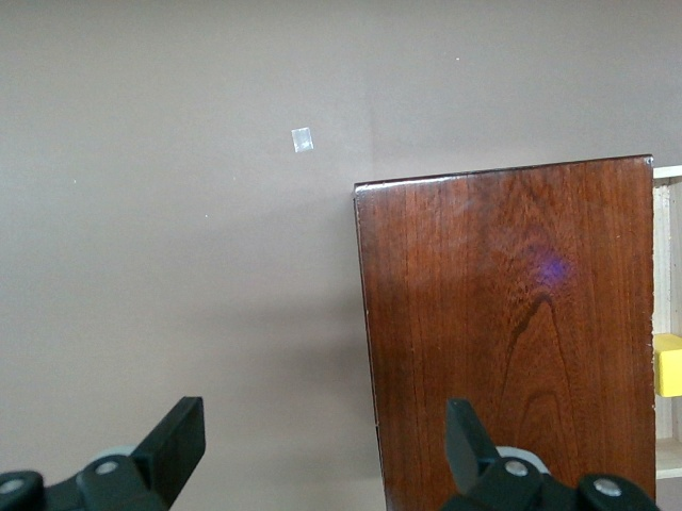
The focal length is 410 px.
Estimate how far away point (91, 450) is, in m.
0.606
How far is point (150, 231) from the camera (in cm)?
56.8
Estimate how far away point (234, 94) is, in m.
0.546
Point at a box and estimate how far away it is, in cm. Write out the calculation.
Location: (505, 319)
Endpoints: (369, 342), (651, 324)
Size in pixels = √((651 - 369)² + (342 - 324)²) = 283 px
Real size ≈ 25.5 cm
Distance = focal length · real size / size in pixels = 410 · 25.5 / 283 = 36.9 cm
